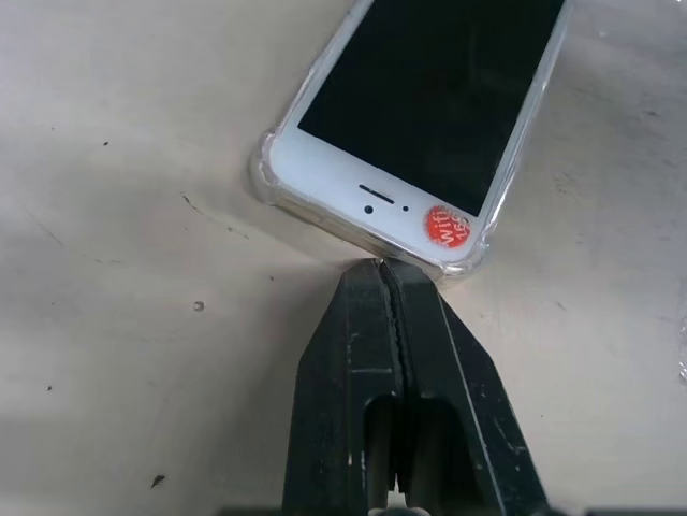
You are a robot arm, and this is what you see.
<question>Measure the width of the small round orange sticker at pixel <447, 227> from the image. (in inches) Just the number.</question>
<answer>0.4</answer>
